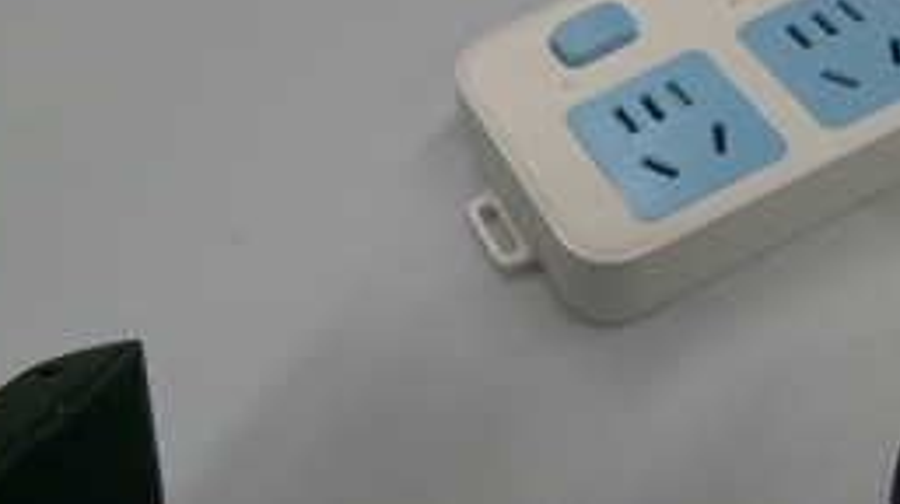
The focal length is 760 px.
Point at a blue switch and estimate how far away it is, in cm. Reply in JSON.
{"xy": [600, 29], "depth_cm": 16.8}
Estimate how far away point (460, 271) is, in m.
0.18
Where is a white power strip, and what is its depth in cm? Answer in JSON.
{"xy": [698, 106], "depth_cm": 15.8}
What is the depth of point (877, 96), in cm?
15.2
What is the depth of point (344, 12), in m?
0.23
